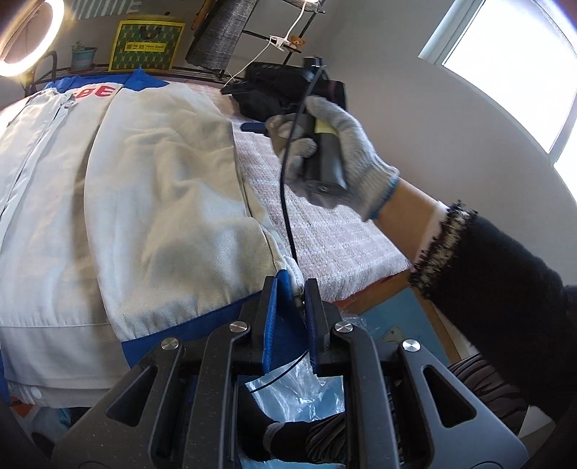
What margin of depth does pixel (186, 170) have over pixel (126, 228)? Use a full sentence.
Relative to pixel (126, 228), pixel (186, 170) is further back by 2.9 inches.
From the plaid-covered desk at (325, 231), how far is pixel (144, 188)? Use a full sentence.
The distance separating the plaid-covered desk at (325, 231) and pixel (144, 188) is roughly 9.2 inches.
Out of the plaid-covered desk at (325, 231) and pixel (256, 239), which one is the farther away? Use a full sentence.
Out of the plaid-covered desk at (325, 231) and pixel (256, 239), the one further from the camera is the plaid-covered desk at (325, 231).
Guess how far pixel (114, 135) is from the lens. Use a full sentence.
The range from the camera to pixel (114, 135) is 8.3 inches.
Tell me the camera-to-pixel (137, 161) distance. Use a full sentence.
Measured from the camera, pixel (137, 161) is 7.9 inches away.
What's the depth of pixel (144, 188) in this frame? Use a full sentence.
The distance between the lens and pixel (144, 188) is 7.3 inches.
